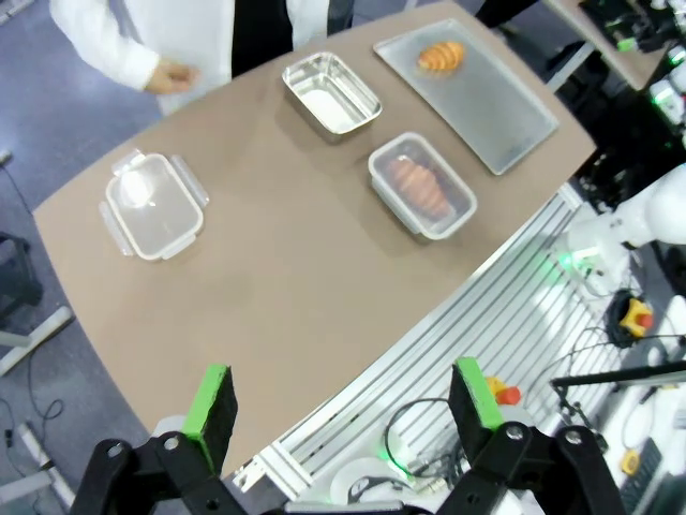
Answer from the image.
3D dist the open steel airtight container @ (331,92) to the golden croissant @ (441,55) (meters)	0.284
pixel (94,108) / pixel (564,249) distance (meters)	2.096
depth to the open steel airtight container @ (331,92) (meters)	0.746
distance from camera to the golden croissant @ (441,55) (meters)	0.789
